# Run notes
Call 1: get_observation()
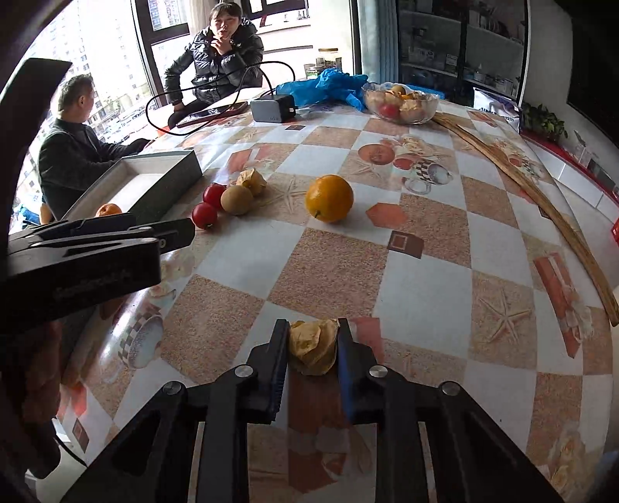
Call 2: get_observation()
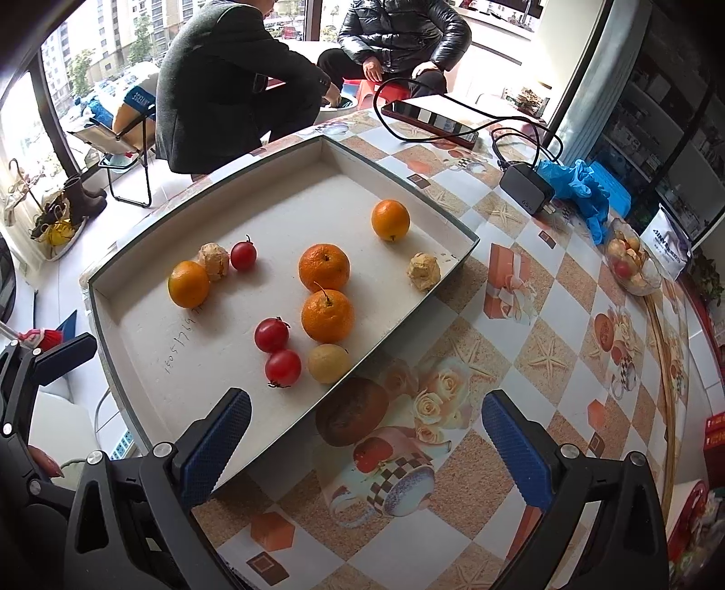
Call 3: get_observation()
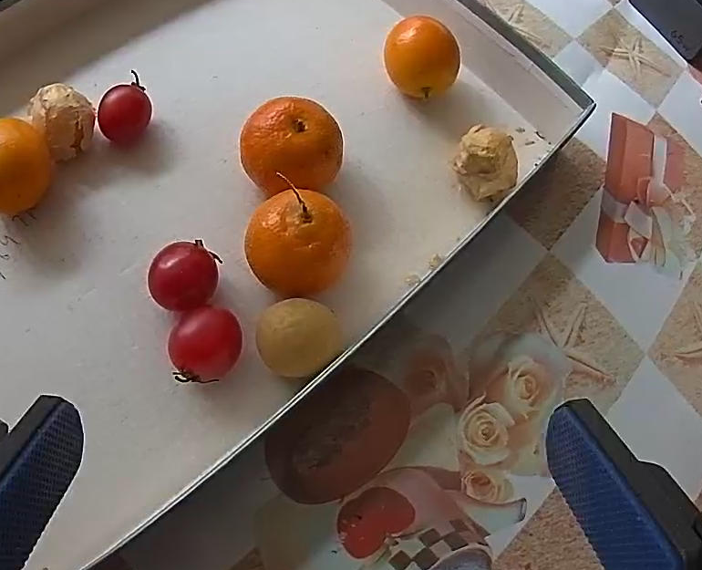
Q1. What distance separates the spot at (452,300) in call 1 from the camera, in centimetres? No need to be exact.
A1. 13 centimeters

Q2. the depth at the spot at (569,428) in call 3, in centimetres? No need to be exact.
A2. 10 centimeters

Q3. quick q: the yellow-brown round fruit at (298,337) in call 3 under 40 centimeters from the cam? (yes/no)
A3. Yes

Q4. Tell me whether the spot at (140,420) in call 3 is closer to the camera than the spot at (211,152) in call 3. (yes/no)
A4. Yes

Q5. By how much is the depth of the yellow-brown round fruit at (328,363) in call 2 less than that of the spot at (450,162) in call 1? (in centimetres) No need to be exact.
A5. 6 centimeters

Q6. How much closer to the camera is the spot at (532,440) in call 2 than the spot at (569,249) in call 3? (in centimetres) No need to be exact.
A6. 16 centimeters

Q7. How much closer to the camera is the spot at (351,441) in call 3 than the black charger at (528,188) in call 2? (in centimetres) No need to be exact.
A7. 10 centimeters

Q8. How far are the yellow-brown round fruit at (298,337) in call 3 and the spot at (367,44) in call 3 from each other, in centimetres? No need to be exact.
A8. 16 centimeters

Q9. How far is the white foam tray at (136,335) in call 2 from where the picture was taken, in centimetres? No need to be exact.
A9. 17 centimeters

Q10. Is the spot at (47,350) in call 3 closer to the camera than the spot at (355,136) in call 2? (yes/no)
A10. Yes

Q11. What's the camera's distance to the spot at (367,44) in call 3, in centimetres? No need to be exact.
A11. 25 centimeters

